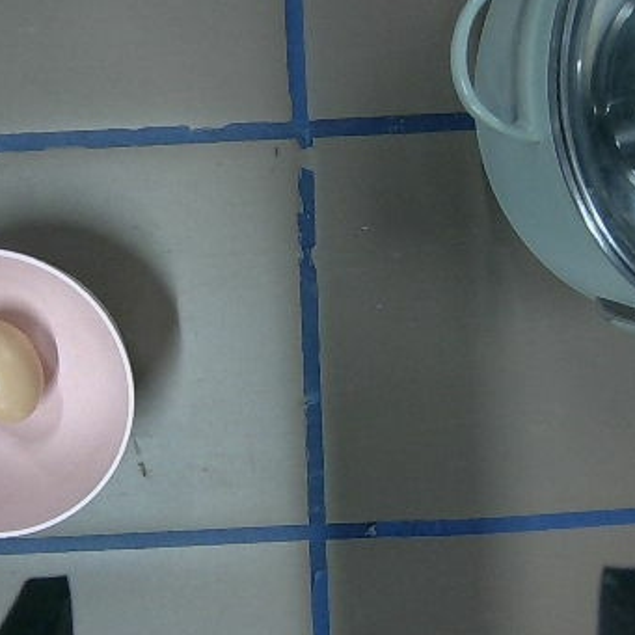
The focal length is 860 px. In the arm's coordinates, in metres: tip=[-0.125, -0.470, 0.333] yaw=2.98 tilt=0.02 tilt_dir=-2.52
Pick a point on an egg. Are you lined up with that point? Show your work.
Egg: at (2, 380)
Spot straight below the gripper: (281, 326)
Offset right in the image: about -0.151 m
Offset up in the image: about -0.020 m
Image right, in the arm's axes = (cos(yaw), sin(yaw)) = (cos(2.98), sin(2.98)) = (-0.987, 0.161)
Image up, in the arm's axes = (-sin(yaw), cos(yaw)) = (-0.161, -0.987)
Move = offset right * image right + offset up * image up = -0.151 * (-0.987, 0.161) + (-0.020) * (-0.161, -0.987) = (0.152, -0.005) m
New position = tip + move = (-0.125, -0.470) + (0.152, -0.005) = (0.027, -0.475) m
Length of the move = sqrt(0.152^2 + (-0.005)^2) = 0.152 m
Lined up (within 0.02 m)? 0.152 >= 0.02, so no
